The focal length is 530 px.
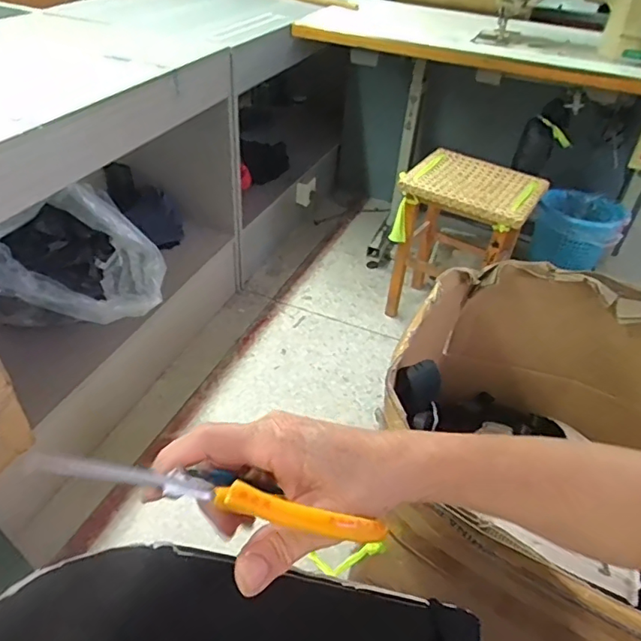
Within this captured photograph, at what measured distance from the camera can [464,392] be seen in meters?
1.145

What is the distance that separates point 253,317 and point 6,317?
0.739m

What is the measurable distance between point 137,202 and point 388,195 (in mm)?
1070

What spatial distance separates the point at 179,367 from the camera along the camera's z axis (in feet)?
5.109

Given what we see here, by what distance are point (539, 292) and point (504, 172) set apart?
65.9 cm

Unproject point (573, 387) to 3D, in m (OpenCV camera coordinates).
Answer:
(0.496, 0.132, 1.046)

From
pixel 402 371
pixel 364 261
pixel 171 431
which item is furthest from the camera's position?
pixel 364 261

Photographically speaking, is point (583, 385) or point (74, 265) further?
point (74, 265)

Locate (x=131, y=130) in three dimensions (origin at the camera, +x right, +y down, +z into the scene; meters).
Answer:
(-0.414, -0.417, 1.168)

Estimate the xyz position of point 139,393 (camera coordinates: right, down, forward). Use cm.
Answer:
(-50.0, 20.3, 147.4)

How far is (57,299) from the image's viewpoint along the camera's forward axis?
3.629 ft

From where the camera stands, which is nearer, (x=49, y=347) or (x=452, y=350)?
(x=452, y=350)

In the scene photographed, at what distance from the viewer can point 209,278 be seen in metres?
1.640

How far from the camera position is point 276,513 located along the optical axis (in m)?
0.236

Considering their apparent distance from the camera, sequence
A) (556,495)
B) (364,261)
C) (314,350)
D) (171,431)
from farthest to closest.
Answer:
(364,261)
(314,350)
(171,431)
(556,495)

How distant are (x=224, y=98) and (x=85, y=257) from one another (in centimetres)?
54.6

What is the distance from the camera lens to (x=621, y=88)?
1.259 metres

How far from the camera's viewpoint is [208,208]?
5.264 ft

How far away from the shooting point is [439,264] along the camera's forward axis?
193.2cm

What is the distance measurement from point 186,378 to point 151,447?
25.7 cm

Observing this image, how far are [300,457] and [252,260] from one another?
179.6cm

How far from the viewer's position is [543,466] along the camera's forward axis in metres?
0.303

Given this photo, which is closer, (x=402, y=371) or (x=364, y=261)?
(x=402, y=371)
